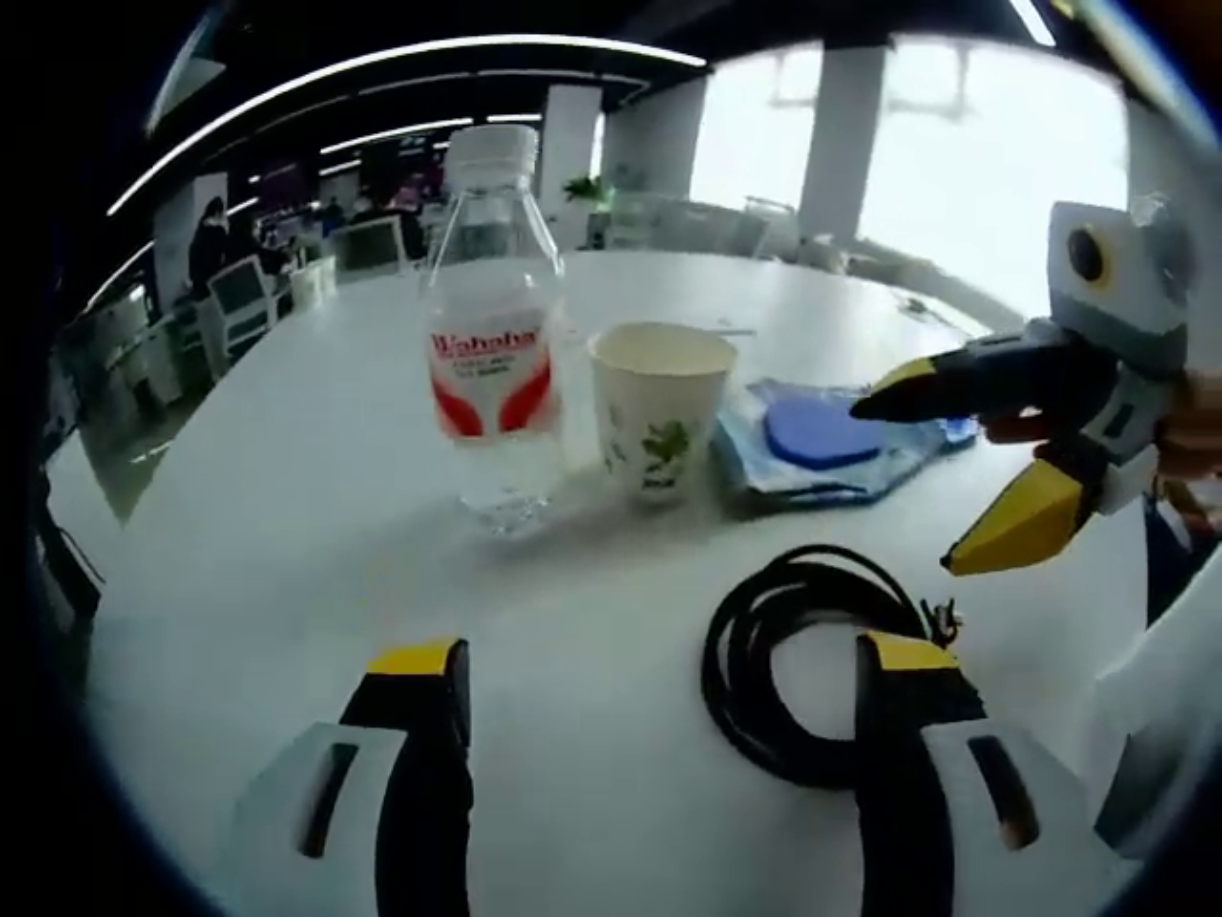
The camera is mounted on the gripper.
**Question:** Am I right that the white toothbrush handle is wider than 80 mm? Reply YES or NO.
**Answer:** Not in this picture

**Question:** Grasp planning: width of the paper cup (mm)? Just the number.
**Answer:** 58

